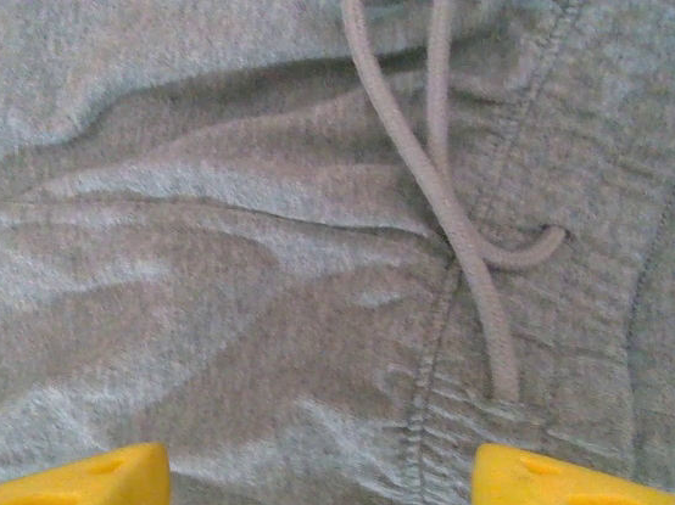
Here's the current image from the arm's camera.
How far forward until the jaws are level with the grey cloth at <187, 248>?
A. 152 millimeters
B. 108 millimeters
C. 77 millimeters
C

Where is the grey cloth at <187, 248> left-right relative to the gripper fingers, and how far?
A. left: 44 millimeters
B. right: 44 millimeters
A

